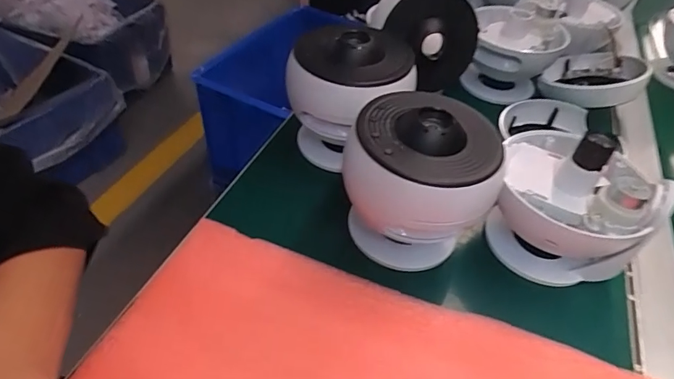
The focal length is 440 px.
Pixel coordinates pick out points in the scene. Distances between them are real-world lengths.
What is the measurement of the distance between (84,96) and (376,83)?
1.235m

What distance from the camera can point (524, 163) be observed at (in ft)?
1.193

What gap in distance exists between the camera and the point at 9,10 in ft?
4.918

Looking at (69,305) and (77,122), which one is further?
(77,122)

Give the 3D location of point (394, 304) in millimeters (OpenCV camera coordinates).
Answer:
(42, 83, 316)

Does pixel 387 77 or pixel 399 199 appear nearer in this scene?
pixel 399 199

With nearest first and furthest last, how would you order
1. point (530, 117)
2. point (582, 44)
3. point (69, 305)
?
point (69, 305), point (530, 117), point (582, 44)

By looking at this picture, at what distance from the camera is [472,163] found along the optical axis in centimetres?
29.2

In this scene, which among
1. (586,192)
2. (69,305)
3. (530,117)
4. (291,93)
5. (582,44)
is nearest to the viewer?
(69,305)

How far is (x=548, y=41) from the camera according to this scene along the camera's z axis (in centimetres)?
51.0

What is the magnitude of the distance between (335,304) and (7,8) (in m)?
1.779

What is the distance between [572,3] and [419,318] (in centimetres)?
47.0

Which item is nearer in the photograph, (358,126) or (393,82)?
(358,126)

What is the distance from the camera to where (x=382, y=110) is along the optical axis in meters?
0.325

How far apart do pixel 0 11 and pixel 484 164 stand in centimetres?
178.4

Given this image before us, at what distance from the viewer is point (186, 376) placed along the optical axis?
26.9cm

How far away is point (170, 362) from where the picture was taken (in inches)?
10.79

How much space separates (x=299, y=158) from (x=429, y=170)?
7.21 inches

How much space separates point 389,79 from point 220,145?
0.666m

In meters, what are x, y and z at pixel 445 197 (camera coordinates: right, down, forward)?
(0.070, 0.005, 0.283)

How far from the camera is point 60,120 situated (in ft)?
4.345

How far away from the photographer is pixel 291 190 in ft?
1.411

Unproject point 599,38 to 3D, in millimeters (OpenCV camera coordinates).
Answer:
(316, -182, 535)
